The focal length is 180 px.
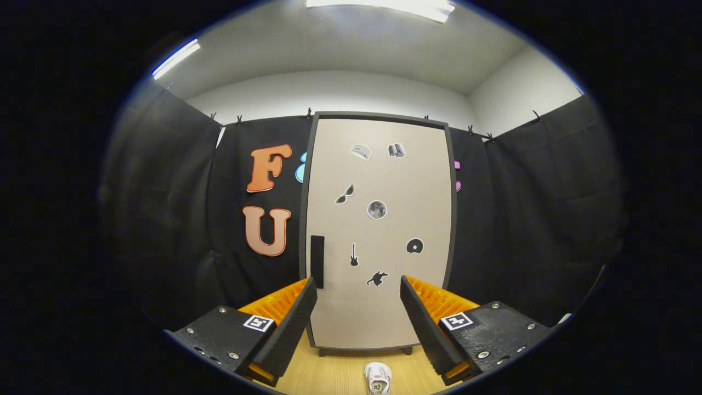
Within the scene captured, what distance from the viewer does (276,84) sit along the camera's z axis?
78.8 centimetres
